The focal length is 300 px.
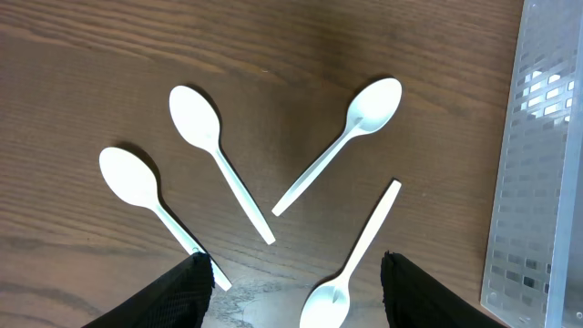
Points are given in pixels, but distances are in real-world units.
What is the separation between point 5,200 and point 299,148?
28.1cm

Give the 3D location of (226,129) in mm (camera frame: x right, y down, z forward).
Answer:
(-65, -33, 285)

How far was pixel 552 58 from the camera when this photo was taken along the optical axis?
0.248 m

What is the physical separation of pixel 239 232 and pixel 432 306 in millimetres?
229

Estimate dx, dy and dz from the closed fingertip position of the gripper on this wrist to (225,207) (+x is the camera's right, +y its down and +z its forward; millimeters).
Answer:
(-63, 6, 182)

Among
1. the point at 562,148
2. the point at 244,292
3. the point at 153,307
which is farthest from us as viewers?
the point at 244,292

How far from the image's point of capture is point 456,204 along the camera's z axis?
0.280m

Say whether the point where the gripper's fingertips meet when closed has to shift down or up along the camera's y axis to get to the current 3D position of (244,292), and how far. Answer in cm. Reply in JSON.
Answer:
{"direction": "down", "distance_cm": 8.3}

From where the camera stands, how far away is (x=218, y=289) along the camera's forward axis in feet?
0.883

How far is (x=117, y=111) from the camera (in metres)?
0.286

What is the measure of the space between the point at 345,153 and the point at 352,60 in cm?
9.4

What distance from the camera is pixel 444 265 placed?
0.274 m

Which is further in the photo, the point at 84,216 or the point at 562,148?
the point at 84,216

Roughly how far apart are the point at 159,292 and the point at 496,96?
337mm

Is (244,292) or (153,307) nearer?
(153,307)

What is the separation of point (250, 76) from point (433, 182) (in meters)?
0.204

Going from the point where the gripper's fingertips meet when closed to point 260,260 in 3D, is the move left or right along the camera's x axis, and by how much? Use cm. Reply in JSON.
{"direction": "left", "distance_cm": 3.0}

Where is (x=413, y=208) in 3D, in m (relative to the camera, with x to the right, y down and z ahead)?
(0.112, 0.041, 0.279)

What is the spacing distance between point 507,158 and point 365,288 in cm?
18.1

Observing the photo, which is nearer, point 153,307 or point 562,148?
point 153,307

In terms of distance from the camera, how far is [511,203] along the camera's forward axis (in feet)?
0.855

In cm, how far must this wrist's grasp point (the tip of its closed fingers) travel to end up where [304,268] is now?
18.8

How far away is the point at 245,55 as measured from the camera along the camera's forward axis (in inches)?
11.55

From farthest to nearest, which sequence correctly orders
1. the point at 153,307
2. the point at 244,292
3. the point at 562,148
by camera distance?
the point at 244,292
the point at 562,148
the point at 153,307

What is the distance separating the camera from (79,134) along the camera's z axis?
0.283m

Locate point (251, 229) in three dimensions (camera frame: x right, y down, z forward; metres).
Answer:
(-0.039, 0.060, 0.275)

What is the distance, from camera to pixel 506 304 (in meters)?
0.236
